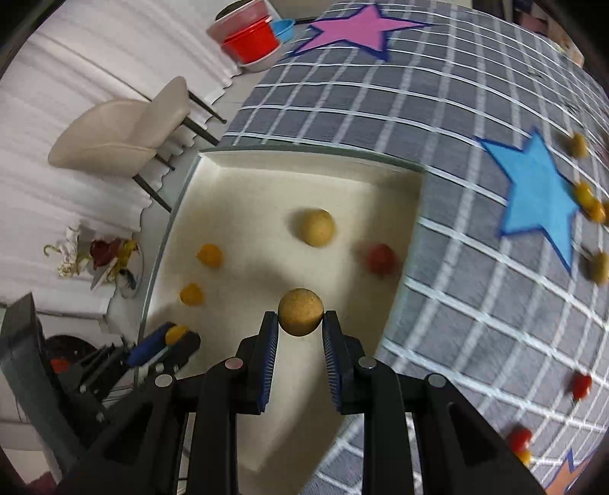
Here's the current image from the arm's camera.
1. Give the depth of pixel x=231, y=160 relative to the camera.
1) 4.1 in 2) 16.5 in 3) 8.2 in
3)
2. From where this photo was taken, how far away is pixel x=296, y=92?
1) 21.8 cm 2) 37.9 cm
1)
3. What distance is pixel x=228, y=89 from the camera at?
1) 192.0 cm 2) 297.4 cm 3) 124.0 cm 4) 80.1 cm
3)
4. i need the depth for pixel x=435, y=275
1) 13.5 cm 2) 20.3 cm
1)
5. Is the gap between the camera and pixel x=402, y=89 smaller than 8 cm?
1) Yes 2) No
2)
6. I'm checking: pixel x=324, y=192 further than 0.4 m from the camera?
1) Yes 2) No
2)
